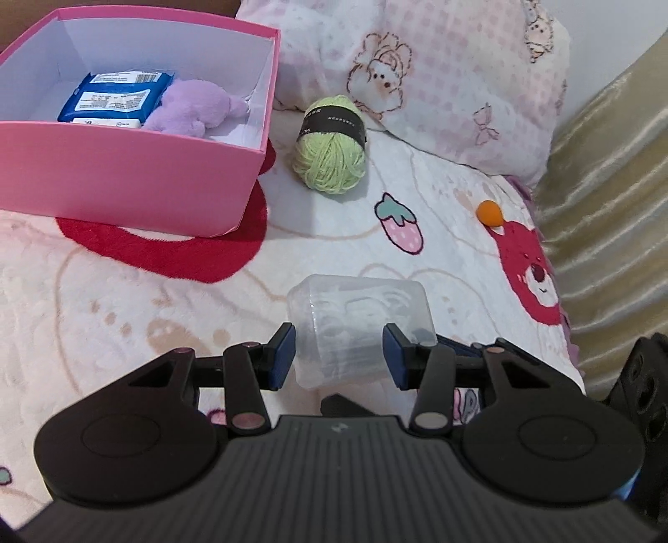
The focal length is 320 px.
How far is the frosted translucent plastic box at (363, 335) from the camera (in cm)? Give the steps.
Actual span ≈ 5.6 cm
Opposite edges: (356, 277), (369, 380)
Apparent span = √((369 - 356)² + (380 - 277)²) = 104 px
Depth = focal length × actual span / apparent span = 320 × 5.6 / 104 = 17.2 cm
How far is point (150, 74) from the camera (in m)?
0.259
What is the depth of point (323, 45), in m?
0.323
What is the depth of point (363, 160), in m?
0.318
